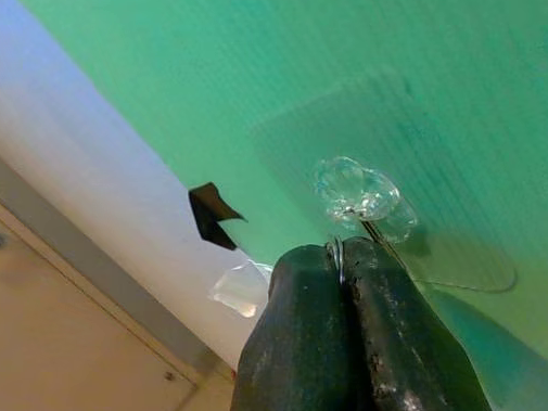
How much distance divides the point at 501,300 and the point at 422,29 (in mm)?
61

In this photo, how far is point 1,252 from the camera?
922 mm

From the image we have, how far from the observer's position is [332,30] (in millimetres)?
70

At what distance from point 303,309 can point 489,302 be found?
0.165ft

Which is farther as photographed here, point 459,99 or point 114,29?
point 114,29

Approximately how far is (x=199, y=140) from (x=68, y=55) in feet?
0.21

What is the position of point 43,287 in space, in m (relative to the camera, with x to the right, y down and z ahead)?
(-0.484, 0.175, 0.948)

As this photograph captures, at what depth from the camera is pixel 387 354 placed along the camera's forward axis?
6.1 centimetres

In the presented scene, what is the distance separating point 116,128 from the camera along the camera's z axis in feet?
0.62

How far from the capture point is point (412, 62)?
64 millimetres

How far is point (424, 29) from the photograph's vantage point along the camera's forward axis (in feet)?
0.20

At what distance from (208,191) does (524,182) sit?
12.0 cm

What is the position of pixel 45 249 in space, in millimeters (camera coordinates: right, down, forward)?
(-479, 94, 945)

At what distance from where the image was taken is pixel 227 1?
82 millimetres

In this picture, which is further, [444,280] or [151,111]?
[151,111]

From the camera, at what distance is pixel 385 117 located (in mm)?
76

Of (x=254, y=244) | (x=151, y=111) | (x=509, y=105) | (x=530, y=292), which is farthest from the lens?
(x=254, y=244)
